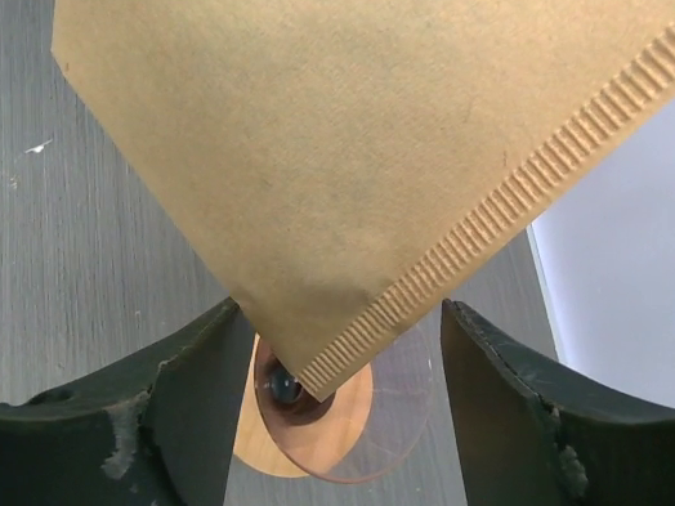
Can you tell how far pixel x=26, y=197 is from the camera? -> 42.7 cm
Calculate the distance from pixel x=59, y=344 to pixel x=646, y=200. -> 64.2 cm
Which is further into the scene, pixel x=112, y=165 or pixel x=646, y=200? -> Pixel x=646, y=200
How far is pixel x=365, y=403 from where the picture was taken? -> 35.9 cm
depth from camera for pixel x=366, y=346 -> 11.3 cm
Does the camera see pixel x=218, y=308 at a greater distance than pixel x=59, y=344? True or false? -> False
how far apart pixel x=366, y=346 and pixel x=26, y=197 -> 41.8 cm
